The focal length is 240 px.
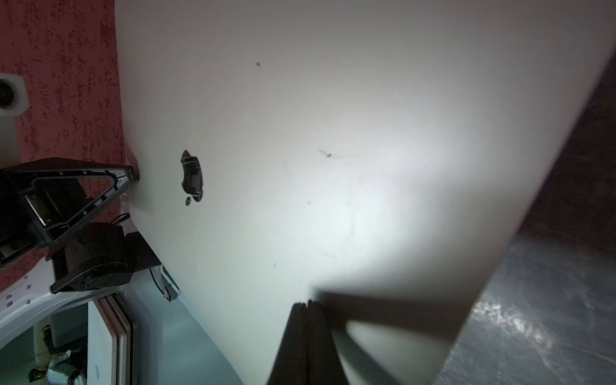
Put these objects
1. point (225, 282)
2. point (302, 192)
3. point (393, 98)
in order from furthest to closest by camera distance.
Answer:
point (225, 282) > point (302, 192) > point (393, 98)

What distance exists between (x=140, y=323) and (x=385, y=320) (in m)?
0.704

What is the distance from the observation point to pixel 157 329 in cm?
51.4

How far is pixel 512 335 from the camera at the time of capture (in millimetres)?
156

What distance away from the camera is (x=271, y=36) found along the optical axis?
88mm

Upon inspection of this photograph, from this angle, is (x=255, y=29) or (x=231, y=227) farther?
(x=231, y=227)

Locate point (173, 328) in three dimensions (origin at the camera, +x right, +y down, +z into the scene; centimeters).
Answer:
(-26.1, 24.4, 46.2)

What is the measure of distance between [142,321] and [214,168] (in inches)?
24.72

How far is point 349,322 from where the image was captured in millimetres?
88

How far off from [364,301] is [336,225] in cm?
2.6

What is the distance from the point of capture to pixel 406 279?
0.238 ft

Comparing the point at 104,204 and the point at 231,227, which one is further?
the point at 104,204

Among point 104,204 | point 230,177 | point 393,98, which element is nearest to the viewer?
point 393,98

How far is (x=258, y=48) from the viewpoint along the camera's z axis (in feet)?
0.306

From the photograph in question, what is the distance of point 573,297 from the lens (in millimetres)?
139

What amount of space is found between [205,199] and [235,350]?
0.096 metres

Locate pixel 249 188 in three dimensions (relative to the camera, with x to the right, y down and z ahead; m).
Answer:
(-0.028, -0.002, 0.112)

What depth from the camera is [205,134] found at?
5.25 inches

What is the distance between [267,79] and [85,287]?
40.6cm

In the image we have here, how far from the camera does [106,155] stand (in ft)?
1.883

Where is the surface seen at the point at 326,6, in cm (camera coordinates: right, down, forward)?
(0.6, -5.3, 7.0)

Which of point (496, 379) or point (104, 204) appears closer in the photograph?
point (496, 379)
